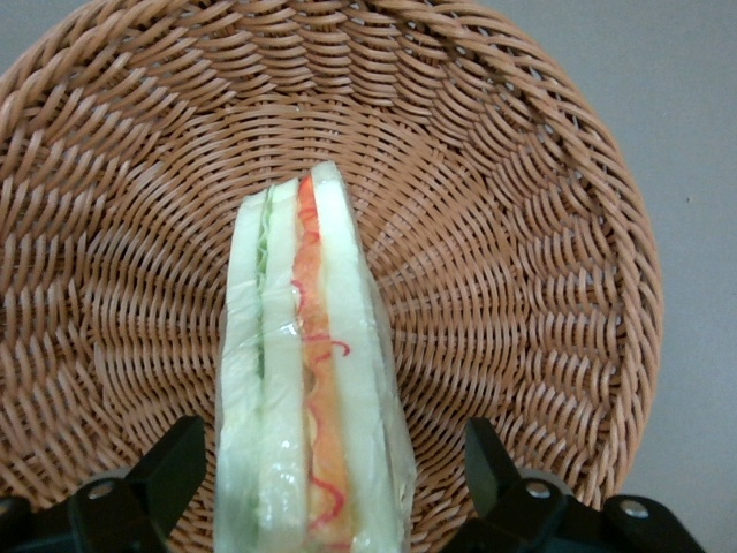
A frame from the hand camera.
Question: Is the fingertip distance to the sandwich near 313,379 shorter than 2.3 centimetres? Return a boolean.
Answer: False

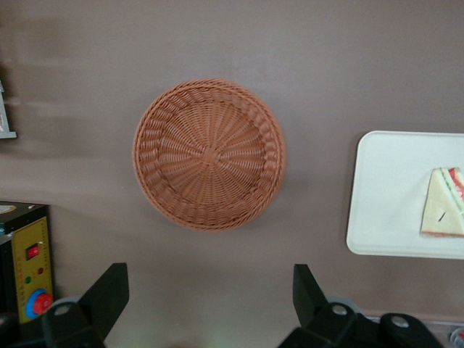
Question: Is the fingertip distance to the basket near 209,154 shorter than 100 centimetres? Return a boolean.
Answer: True

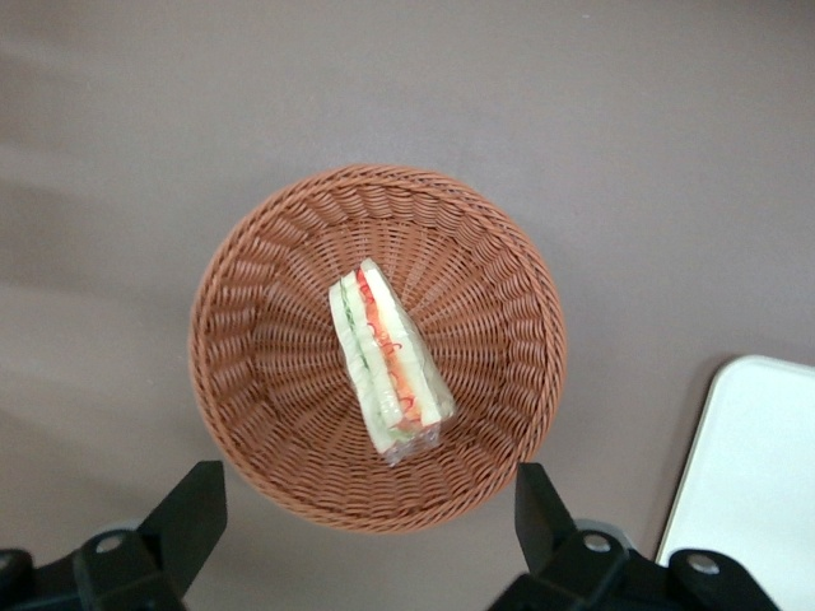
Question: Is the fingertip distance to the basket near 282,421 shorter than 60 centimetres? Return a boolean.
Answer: True

